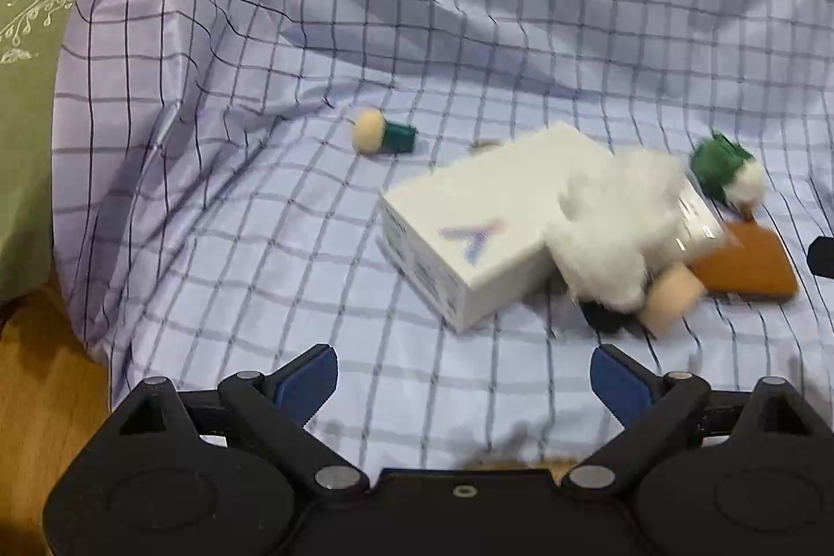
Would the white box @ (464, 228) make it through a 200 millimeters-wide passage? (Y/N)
Y
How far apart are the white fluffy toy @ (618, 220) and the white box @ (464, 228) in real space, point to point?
89 millimeters
